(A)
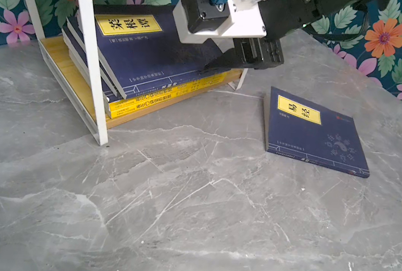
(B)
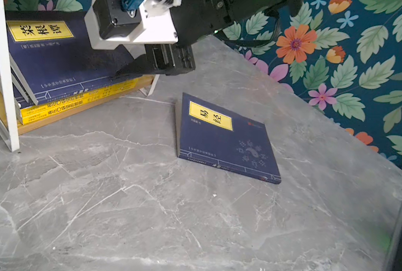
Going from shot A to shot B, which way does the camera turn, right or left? right
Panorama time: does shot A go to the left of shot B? yes
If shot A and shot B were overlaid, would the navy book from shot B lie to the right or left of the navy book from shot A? left
